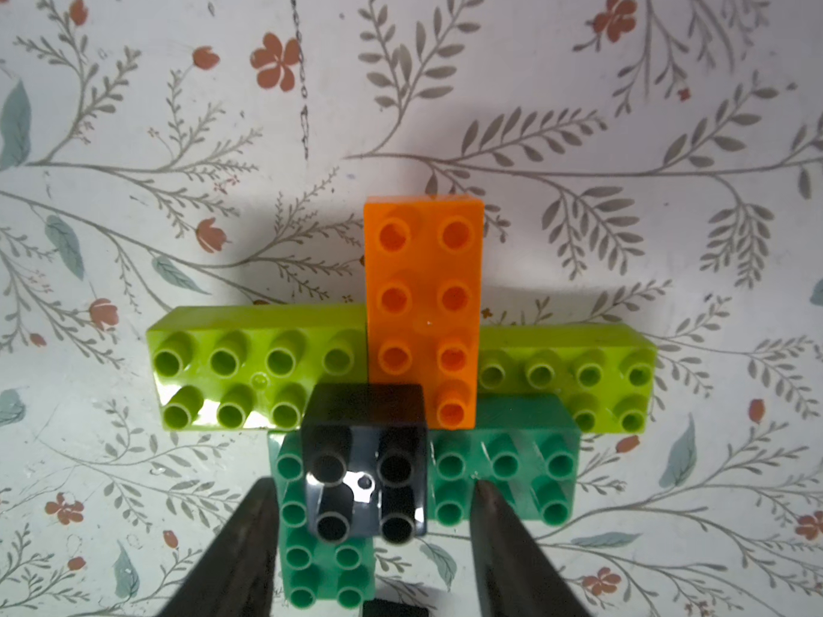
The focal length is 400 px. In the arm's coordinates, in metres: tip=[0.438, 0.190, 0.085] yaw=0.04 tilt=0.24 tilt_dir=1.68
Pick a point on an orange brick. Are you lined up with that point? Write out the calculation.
Orange brick: pixel (424, 234)
Where the gripper would land: (377, 485)
Error right in the picture ≈ 0.012 m
Error up in the picture ≈ 0.057 m
Picture right, in the arm's axes = (cos(yaw), sin(yaw)) = (cos(0.04), sin(0.04)) = (0.999, 0.040)
Picture up, in the arm's axes = (-sin(yaw), cos(yaw)) = (-0.040, 0.999)
Move = error right × picture right + error up × picture up = 0.012 × (0.999, 0.040) + 0.057 × (-0.040, 0.999) = (0.010, 0.057) m
Target = tip + move = (0.438, 0.190) + (0.010, 0.057) = (0.448, 0.247) m
Length of the move = √(0.010² + 0.057²) = 0.058 m
Lined up (within 0.02 m)? 0.058 ≥ 0.02, so no
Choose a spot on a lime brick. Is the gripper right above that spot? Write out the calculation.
Lime brick: pixel (241, 362)
Where the gripper would land: (377, 485)
Error right in the picture ≈ -0.040 m
Error up in the picture ≈ 0.021 m
Picture right, in the arm's axes = (cos(yaw), sin(yaw)) = (cos(0.04), sin(0.04)) = (0.999, 0.040)
Picture up, in the arm's axes = (-sin(yaw), cos(yaw)) = (-0.040, 0.999)
Move = error right × picture right + error up × picture up = -0.040 × (0.999, 0.040) + 0.021 × (-0.040, 0.999) = (-0.041, 0.019) m
Target = tip + move = (0.438, 0.190) + (-0.041, 0.019) = (0.397, 0.209) m
Length of the move = √((-0.041)² + 0.019²) = 0.045 m
Lined up (within 0.02 m)? 0.045 ≥ 0.02, so no
